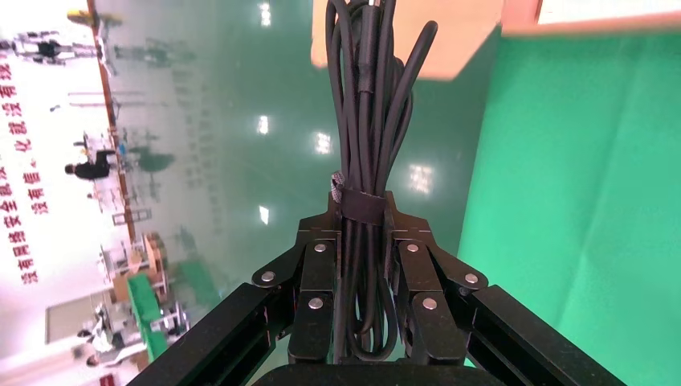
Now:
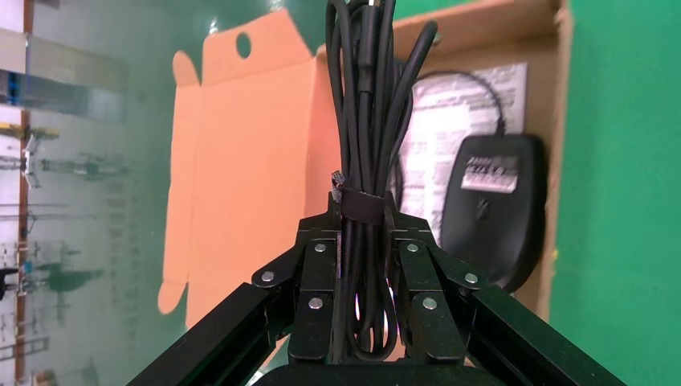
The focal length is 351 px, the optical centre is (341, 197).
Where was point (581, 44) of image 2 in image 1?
out of view
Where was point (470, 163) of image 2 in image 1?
out of view
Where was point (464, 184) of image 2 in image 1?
out of view
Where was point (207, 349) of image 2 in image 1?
on the gripper
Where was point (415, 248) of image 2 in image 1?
on the gripper
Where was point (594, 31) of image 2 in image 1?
out of view
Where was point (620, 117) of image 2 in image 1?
out of view
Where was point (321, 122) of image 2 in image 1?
out of view
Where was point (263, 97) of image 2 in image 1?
out of view
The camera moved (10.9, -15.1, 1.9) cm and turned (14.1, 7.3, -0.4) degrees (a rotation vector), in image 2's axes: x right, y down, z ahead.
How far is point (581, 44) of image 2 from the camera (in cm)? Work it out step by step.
Same point in image 1: out of view, so can't triangulate
Depth by eye ≈ 20.1 cm
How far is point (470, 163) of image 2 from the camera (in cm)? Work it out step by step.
Same point in image 1: out of view, so can't triangulate
Depth by eye ≈ 23.6 cm
